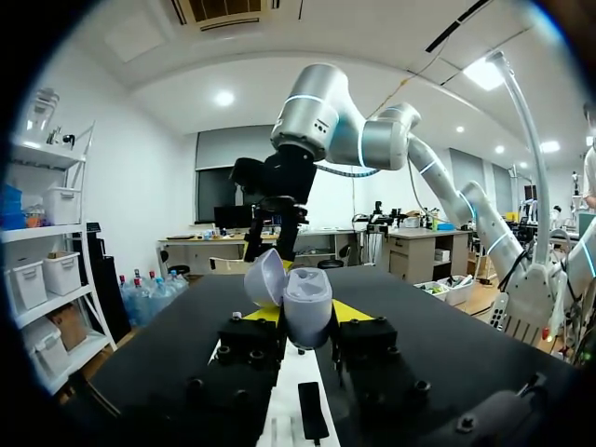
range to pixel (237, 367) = 0.06 m
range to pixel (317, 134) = 0.26 m
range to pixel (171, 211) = 2.40 m
